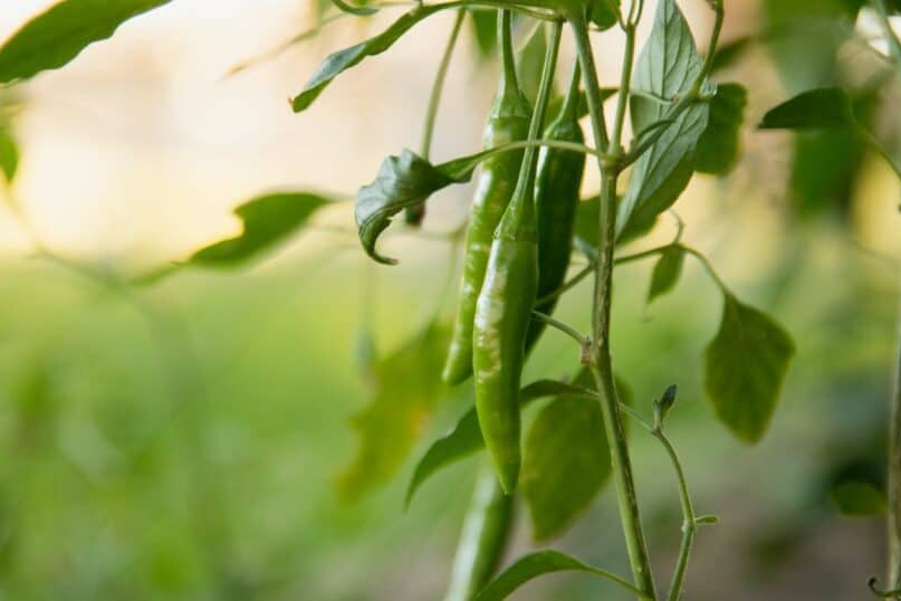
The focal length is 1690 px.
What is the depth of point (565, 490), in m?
0.52
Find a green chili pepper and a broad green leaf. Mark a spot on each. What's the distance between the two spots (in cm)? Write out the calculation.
Green chili pepper: pixel (511, 305), depth ~ 42.5 cm
Broad green leaf: pixel (472, 432), depth ~ 47.9 cm
Offset across the image ~ 3.7 cm
Depth offset = 47.9 - 42.5 = 5.4 cm
Distance = sqrt(offset across the image**2 + depth offset**2) = sqrt(3.7**2 + 5.4**2) = 6.5 cm
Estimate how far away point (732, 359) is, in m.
0.53
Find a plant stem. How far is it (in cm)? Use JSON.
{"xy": [602, 331], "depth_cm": 42.8}
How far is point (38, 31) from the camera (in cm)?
43.0
